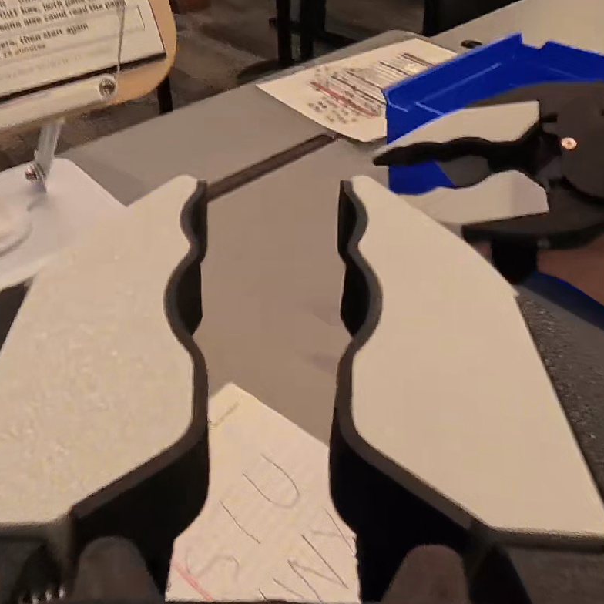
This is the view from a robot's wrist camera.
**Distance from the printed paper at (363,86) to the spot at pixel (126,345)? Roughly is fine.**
Approximately 72 centimeters

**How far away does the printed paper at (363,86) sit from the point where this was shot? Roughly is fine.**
Approximately 74 centimeters

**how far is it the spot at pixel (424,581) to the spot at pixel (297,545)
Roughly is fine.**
Approximately 29 centimeters

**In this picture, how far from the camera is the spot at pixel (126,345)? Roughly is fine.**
Approximately 8 centimeters

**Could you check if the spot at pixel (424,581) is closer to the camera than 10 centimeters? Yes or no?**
Yes

